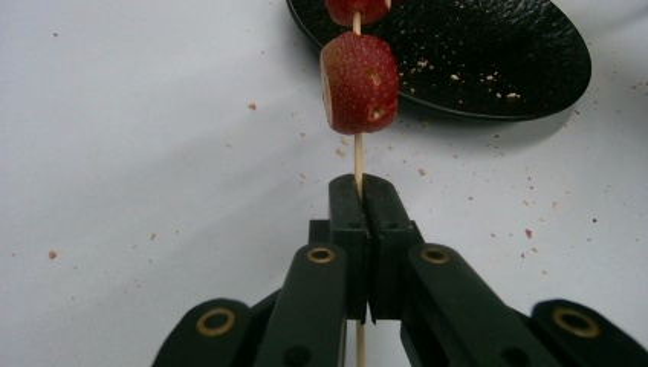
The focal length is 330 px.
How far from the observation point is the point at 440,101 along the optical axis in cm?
17.2

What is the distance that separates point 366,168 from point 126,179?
0.111m

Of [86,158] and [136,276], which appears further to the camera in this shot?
[86,158]

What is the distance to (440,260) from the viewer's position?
6.9 centimetres

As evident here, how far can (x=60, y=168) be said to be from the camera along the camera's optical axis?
14.3 centimetres

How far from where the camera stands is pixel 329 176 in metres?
0.162

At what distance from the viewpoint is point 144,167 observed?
15.0cm

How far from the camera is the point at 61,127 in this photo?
0.154m

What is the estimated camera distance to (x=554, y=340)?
53 mm

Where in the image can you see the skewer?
(358, 156)

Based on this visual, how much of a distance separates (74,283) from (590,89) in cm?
32.5

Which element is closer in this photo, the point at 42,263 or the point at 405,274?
the point at 405,274

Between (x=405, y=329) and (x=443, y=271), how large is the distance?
1.9 cm

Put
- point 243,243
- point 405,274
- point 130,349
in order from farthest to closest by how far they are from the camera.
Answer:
point 243,243 → point 130,349 → point 405,274

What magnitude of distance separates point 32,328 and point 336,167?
0.428 ft

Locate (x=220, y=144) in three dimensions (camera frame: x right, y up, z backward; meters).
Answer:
(-0.051, 0.019, -0.162)

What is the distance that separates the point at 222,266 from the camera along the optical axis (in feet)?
0.429

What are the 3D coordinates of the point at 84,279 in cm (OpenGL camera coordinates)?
(-8.8, -3.5, -12.1)
